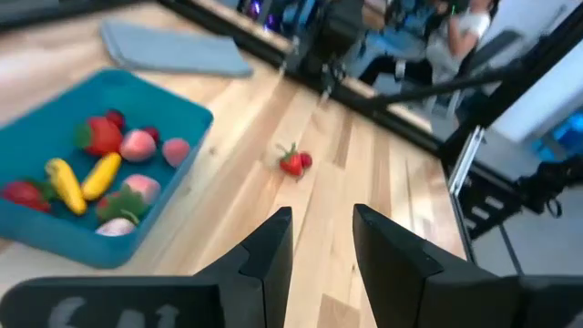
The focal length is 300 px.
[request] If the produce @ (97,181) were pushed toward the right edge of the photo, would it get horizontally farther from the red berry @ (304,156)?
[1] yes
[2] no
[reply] 2
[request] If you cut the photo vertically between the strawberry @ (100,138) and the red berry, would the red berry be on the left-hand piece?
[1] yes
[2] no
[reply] 2
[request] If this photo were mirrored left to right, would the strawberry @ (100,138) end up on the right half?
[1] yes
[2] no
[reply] 1
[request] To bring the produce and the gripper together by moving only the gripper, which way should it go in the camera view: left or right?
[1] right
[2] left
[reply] 2
